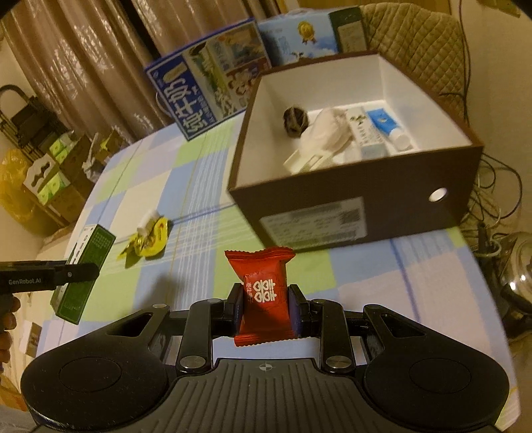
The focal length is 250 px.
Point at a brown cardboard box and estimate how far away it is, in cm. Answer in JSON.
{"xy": [368, 200], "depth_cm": 21.7}
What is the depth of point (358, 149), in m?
0.35
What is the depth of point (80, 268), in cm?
20.0
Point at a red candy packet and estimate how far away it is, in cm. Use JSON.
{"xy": [261, 271], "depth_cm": 14.0}
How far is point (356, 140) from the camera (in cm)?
34.9
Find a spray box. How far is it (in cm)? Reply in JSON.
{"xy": [95, 242], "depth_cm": 23.3}
